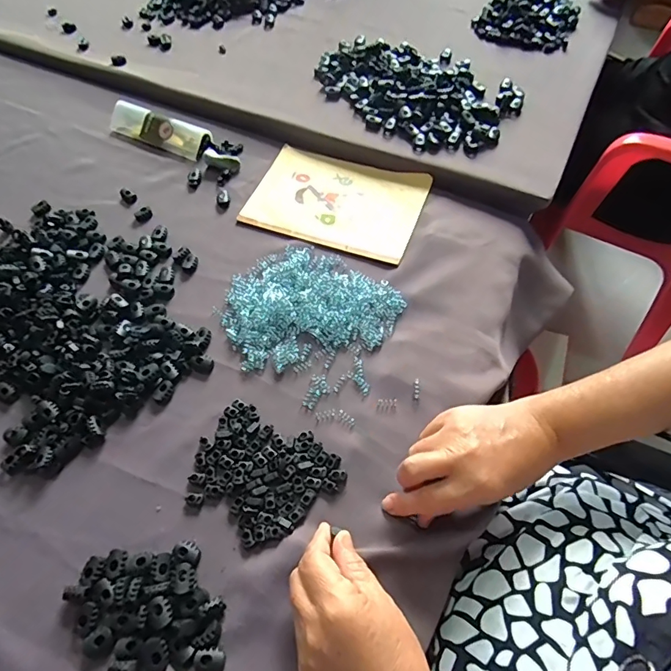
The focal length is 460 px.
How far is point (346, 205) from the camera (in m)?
0.562
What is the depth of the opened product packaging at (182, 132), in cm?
62.1
